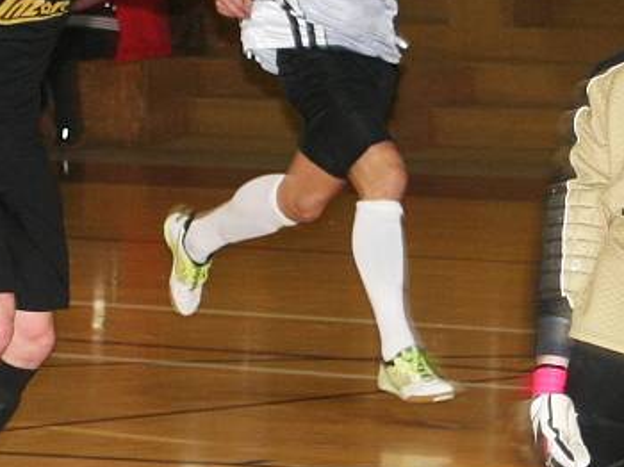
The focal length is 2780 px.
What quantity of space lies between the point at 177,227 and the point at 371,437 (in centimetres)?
230

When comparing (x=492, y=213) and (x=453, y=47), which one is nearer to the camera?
(x=492, y=213)

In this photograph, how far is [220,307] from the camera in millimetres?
11863

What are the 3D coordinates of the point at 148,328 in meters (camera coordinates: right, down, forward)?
(-0.65, 0.38, 11.18)

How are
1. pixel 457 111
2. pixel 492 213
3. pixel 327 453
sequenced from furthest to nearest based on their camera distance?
pixel 457 111 → pixel 492 213 → pixel 327 453

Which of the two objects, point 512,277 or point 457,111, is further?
point 457,111

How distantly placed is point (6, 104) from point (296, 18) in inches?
113

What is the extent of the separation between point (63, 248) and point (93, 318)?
463 cm

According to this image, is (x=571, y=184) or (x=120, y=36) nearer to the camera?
(x=571, y=184)

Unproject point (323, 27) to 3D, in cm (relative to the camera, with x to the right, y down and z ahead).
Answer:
(4, -71, 959)

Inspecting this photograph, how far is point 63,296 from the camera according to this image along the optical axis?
6.88 meters

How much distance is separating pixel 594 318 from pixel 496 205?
10.0 m

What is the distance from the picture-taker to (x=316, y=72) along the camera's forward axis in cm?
956

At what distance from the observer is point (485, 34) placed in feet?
63.2

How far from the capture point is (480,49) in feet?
63.1

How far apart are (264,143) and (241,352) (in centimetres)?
875

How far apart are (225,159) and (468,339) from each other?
8.01m

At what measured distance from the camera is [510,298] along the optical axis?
11980 millimetres

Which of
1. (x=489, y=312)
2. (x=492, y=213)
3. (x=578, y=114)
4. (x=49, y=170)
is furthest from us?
(x=492, y=213)

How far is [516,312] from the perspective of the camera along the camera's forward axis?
37.9 ft

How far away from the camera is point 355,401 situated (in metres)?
9.39

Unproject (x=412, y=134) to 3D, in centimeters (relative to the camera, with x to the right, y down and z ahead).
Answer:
(68, -67, 1888)

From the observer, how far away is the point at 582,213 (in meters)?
5.51
